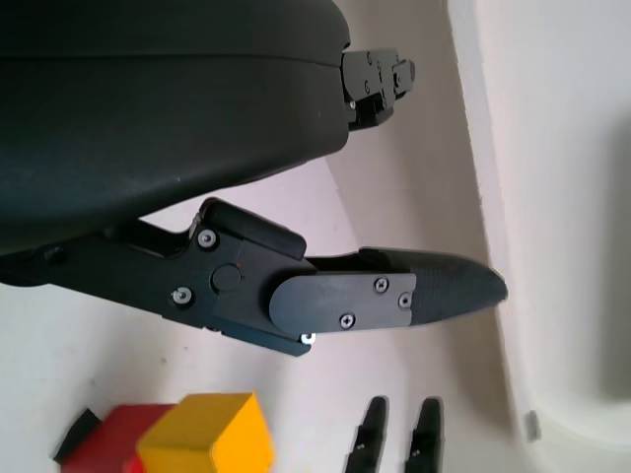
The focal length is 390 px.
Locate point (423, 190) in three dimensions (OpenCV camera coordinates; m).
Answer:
(0.165, -0.063, 0.583)

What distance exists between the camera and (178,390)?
284 millimetres

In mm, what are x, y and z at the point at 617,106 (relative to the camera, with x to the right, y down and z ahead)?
(382, -158, 482)

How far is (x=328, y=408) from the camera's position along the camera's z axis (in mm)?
506

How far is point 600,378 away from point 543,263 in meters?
0.333

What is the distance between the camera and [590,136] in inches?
19.98

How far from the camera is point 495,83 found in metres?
0.485

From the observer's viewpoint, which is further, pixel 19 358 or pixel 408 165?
pixel 408 165

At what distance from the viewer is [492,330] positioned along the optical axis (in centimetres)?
69.5

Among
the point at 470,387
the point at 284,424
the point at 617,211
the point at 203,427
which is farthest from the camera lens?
the point at 470,387

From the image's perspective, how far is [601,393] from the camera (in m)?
0.784

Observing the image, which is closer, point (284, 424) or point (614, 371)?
point (284, 424)

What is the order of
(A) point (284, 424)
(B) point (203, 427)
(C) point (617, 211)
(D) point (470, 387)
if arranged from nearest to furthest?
(B) point (203, 427), (A) point (284, 424), (C) point (617, 211), (D) point (470, 387)

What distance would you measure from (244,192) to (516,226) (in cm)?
44.4

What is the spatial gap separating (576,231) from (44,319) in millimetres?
674

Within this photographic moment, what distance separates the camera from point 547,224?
0.593m

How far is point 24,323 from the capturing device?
20.0 cm

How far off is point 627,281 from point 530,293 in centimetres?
14.5

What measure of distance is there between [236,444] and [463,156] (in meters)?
0.478

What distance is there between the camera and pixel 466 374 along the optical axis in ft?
2.536

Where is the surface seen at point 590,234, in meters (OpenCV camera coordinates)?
(0.426, 0.002, 0.592)

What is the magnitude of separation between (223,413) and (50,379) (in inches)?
3.77

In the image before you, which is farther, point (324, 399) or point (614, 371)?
point (614, 371)
